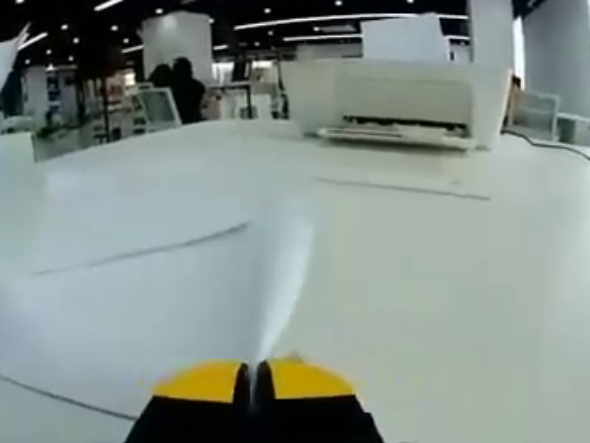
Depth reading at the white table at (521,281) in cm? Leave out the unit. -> 18
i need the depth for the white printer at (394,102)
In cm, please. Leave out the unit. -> 62
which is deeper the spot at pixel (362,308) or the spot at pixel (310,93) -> spot at pixel (310,93)
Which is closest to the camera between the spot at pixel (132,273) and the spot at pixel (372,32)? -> spot at pixel (132,273)
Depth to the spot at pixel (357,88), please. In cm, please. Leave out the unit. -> 62
